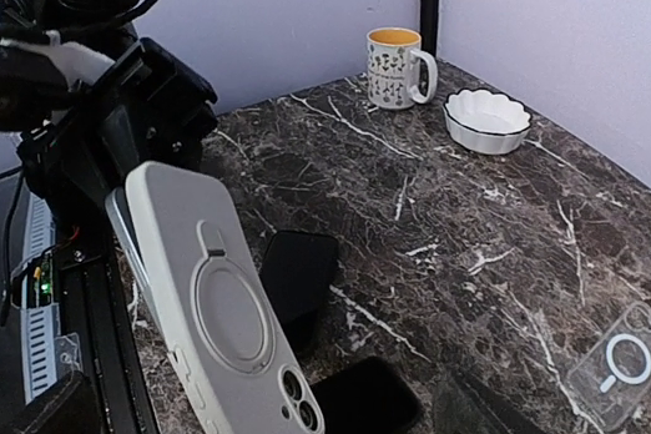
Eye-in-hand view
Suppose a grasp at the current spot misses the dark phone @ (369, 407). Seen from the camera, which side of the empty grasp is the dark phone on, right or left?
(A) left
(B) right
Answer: B
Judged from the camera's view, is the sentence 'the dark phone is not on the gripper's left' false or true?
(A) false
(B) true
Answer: B
